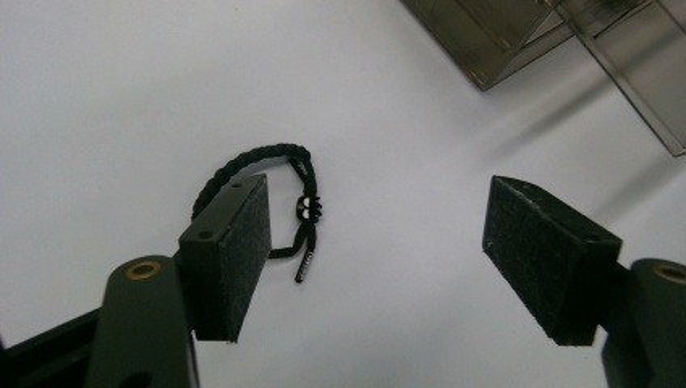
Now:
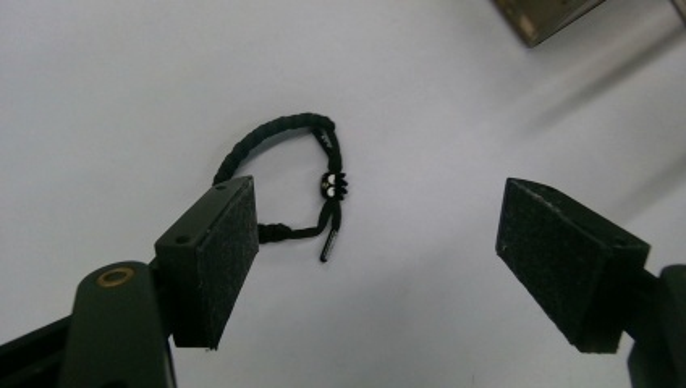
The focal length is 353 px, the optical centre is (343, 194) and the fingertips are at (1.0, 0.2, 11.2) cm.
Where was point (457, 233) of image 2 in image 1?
[426, 253]
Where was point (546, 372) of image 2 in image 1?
out of view
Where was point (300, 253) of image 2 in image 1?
[276, 274]
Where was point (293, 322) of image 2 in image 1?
[268, 344]
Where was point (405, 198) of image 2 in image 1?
[376, 220]
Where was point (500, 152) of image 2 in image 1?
[462, 179]
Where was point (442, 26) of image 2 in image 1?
[405, 74]
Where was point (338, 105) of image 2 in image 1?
[313, 139]
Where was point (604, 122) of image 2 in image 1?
[553, 154]
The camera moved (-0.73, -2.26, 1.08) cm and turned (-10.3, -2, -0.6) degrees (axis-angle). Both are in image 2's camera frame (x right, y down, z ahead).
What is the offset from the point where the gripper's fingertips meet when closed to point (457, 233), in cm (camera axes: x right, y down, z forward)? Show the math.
Match in image 1: (426, 253)
Lens distortion: small
With the camera's turn undone = (426, 253) rotated by (10.3, 2, 0.6) degrees = (438, 190)
Parallax in y = 190 − 233 = -43 px
Pixels from centre = 190 − 194 = -4 px
Depth = (focal length × move down − pixels from centre × move ahead) ÷ parallax = (353 × (-2.26) − (-4) × 1.08) ÷ (-43) = (-797.78 − (-4.32)) ÷ (-43) = -793.46 ÷ (-43) = 18.5 cm
Right of the camera = (x − centre x) × depth ÷ focal length = (457 − 343) × 18.5 ÷ 353 = 6.0 cm
Down from the camera = (y − centre y) × depth ÷ focal length = (233 − 194) × 18.5 ÷ 353 = 2.0 cm
From the fingertips = (right, down, depth) − fingertips = (6.0, 2.0, 18.5) − (1.0, 0.2, 11.2) = (5.0, 1.8, 7.3) cm
Would the fingertips close on that exact spot? no
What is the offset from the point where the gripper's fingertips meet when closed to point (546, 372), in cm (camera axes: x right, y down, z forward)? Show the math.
Match in image 1: out of view, so can't triangulate
Depth ≈ 18.5 cm
Right of the camera ≈ 10.8 cm
Down from the camera ≈ 9.5 cm
From the fingertips = (right, down, depth) − fingertips = (10.8, 9.5, 18.5) − (1.0, 0.2, 11.2) = (9.8, 9.3, 7.3) cm
Would the fingertips close on that exact spot? no
